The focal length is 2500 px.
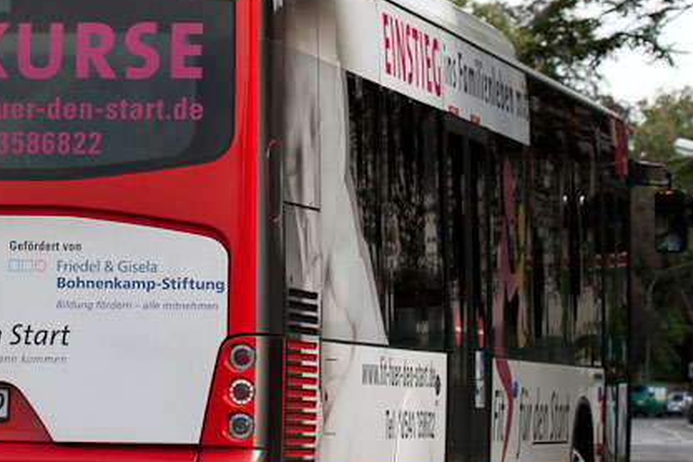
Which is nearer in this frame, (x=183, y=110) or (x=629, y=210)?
(x=183, y=110)

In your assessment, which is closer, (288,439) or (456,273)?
(288,439)

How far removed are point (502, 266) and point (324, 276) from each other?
390 centimetres

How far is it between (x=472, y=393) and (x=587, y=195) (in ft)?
12.6

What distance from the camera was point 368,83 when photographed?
12.2 m

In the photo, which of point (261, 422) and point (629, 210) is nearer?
point (261, 422)

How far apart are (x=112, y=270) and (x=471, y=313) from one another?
4109 millimetres

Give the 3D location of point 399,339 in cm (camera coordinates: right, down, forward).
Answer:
(27, 55, 1279)

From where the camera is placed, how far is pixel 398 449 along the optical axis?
12664 millimetres

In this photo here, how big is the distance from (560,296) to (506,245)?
1.82m

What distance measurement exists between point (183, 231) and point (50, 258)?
590 mm

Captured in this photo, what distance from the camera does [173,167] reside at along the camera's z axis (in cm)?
1058

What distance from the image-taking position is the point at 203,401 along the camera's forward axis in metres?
10.5

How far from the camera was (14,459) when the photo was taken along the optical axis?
34.5 ft

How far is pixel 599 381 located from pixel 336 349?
722cm

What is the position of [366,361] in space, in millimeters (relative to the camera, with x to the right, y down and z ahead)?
(95, 628, 12133)

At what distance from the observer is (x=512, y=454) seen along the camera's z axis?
15551 mm

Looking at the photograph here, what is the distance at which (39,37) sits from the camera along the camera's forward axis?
1077 centimetres

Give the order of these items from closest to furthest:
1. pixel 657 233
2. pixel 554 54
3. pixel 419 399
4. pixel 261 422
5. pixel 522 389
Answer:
pixel 261 422 < pixel 419 399 < pixel 522 389 < pixel 657 233 < pixel 554 54

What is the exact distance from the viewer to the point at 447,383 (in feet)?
45.2

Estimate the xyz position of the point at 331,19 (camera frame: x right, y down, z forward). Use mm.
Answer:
(-69, -988, 11651)

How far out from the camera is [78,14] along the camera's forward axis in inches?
424

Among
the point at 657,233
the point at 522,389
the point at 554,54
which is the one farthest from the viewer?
the point at 554,54
